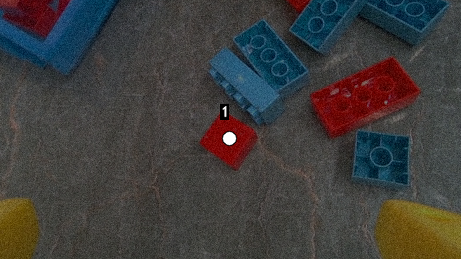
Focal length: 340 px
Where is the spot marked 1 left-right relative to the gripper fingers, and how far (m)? 0.018 m right
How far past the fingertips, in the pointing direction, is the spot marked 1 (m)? about 0.146 m
